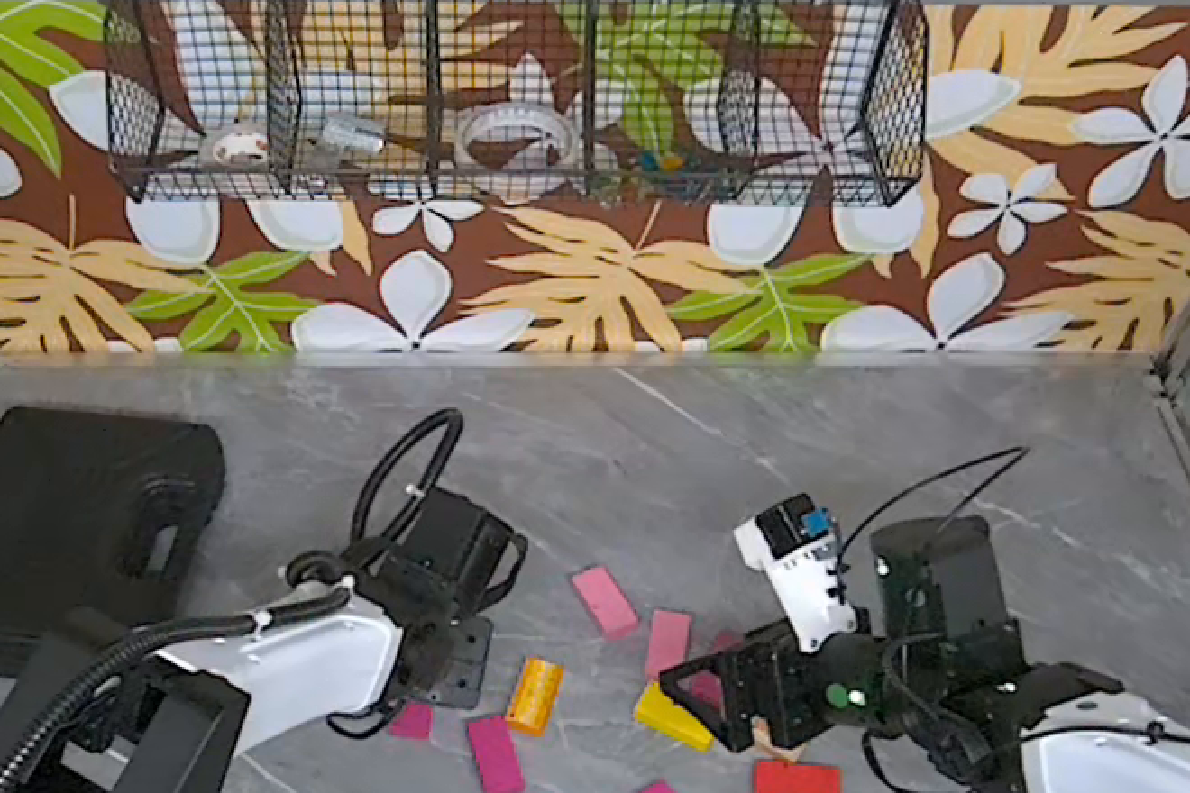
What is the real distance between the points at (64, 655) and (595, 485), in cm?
65.4
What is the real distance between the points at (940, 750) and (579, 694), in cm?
35.7
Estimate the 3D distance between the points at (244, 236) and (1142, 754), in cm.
83.0
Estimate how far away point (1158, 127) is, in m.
1.08
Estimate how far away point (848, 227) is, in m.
1.16
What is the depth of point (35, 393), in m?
1.20
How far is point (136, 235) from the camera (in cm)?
116.1
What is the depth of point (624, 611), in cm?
104.3
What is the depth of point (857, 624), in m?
0.85
